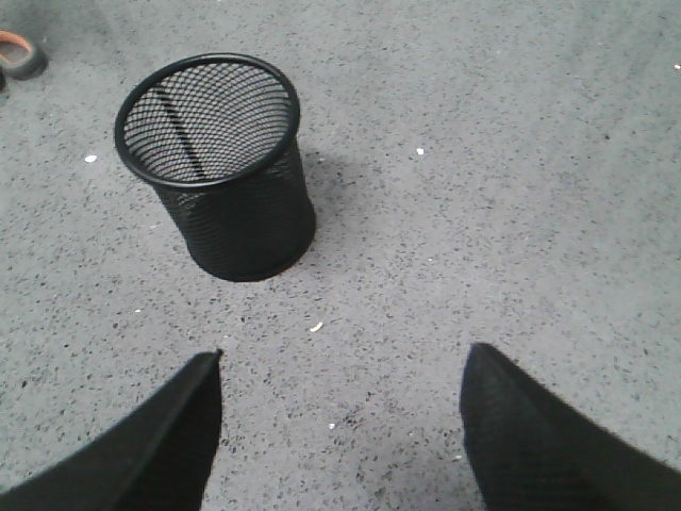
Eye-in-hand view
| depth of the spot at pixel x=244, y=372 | 28.2 cm |
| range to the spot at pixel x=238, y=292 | 30.7 cm |
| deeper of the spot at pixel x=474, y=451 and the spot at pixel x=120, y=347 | The spot at pixel x=120, y=347 |
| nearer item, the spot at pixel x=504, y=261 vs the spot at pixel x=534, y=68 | The spot at pixel x=504, y=261 |
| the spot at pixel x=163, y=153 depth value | 29.1 cm |
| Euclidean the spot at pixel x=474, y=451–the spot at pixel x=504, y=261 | 21.4 cm |
